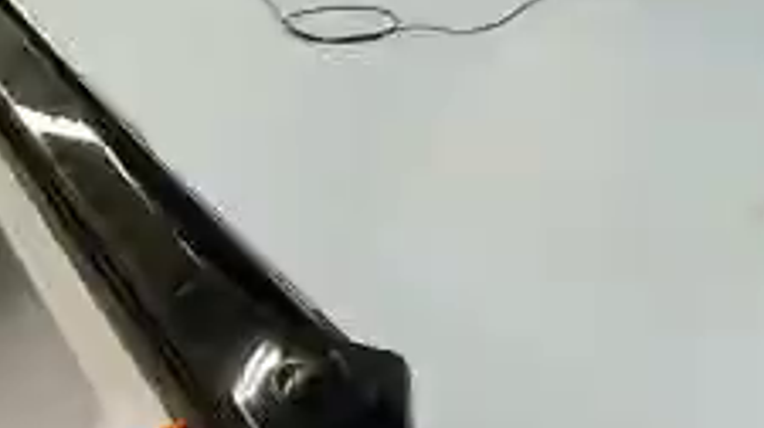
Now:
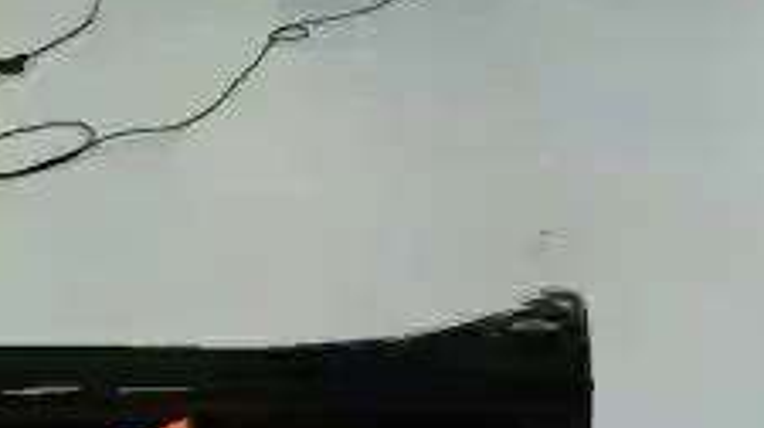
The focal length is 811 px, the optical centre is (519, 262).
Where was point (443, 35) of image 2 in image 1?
[725, 5]
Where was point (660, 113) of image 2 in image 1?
out of view
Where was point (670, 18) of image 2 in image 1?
out of view
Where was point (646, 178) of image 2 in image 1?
out of view
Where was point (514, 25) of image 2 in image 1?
out of view
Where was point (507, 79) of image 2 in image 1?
out of view
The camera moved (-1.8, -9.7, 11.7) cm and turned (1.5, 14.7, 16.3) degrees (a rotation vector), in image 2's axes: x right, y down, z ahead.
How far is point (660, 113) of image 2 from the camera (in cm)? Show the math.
Match in image 1: out of view, so can't triangulate
Estimated depth ≈ 199.8 cm
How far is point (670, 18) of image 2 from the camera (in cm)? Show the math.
Match in image 1: out of view, so can't triangulate
Estimated depth ≈ 246.3 cm
